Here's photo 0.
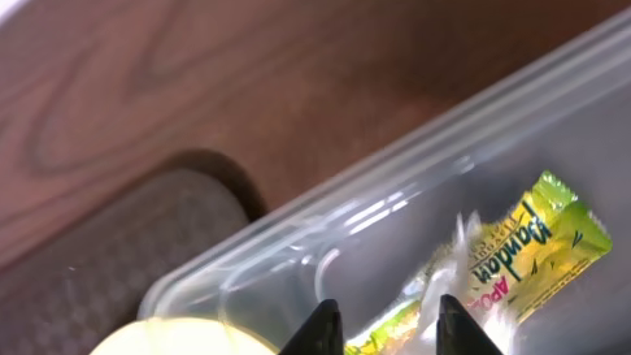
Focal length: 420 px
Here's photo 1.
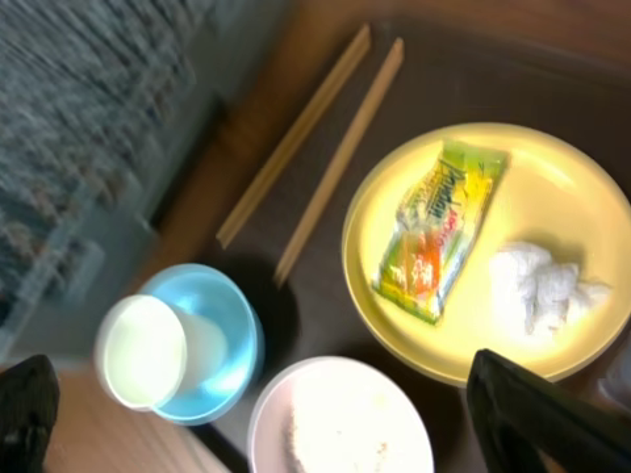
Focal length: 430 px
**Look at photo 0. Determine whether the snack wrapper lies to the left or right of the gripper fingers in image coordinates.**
Right.

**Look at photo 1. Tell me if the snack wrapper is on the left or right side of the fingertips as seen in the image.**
Right.

